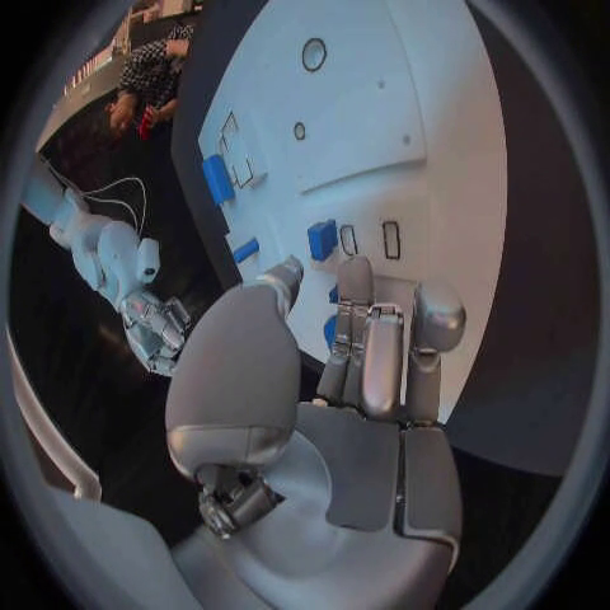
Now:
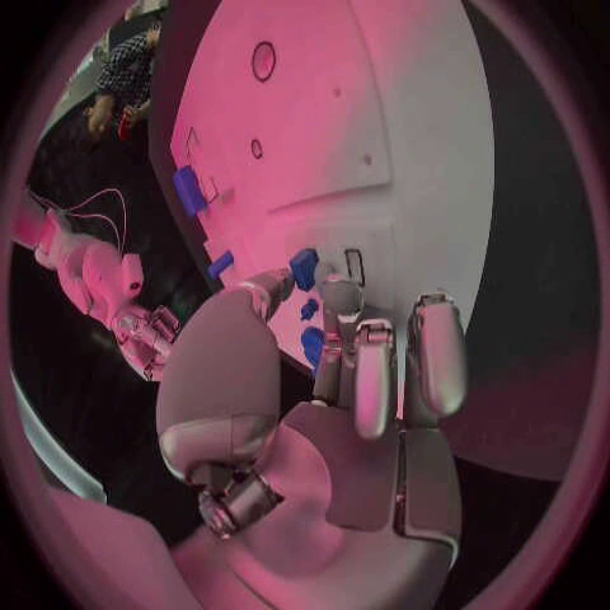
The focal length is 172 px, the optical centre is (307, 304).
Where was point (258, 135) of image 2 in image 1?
[302, 118]
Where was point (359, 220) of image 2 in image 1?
[395, 195]
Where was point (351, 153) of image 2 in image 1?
[391, 134]
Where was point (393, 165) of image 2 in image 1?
[426, 147]
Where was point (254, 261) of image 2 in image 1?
[279, 247]
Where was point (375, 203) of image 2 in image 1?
[411, 180]
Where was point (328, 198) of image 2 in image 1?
[367, 176]
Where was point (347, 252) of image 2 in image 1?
[385, 225]
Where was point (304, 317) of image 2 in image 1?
[332, 300]
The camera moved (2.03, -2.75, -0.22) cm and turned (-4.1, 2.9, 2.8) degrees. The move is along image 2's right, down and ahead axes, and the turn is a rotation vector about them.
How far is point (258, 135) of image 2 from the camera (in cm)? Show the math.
Same point in image 1: (302, 118)
Lens distortion: too large to triangulate
Estimated depth ≈ 10.1 cm
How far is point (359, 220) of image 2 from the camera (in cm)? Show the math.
Same point in image 1: (395, 195)
Lens distortion: too large to triangulate
Estimated depth ≈ 10.0 cm
